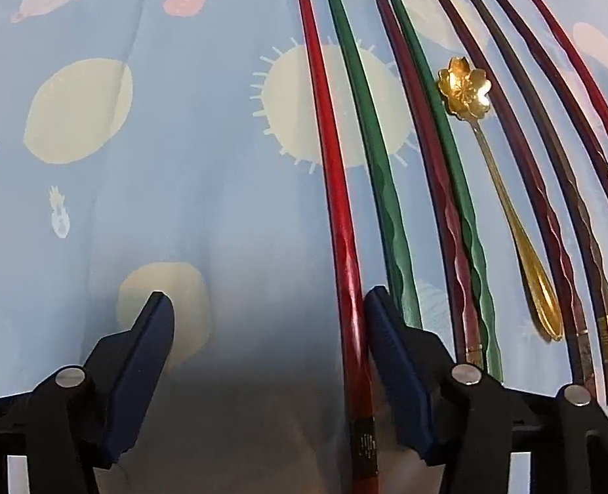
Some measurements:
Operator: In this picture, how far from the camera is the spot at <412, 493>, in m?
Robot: 0.109
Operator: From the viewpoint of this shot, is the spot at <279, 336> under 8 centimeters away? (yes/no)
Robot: no
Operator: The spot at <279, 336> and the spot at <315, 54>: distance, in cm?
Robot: 11.1
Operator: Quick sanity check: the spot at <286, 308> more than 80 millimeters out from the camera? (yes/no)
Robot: yes
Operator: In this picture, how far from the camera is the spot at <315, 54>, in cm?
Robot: 15.2
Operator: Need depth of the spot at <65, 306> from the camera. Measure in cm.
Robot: 11.6
